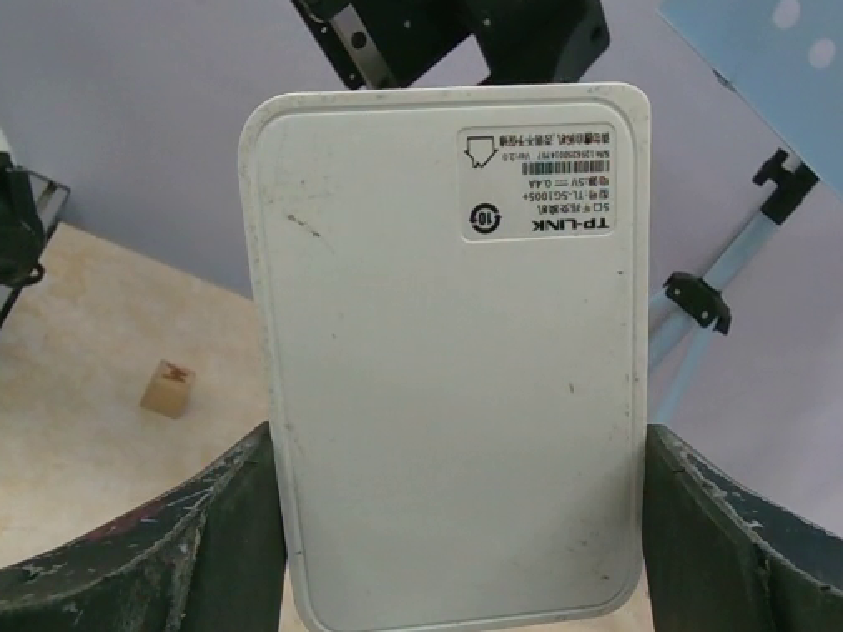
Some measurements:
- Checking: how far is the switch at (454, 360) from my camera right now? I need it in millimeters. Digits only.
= 125
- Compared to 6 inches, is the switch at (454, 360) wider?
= no
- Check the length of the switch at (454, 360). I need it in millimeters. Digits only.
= 97
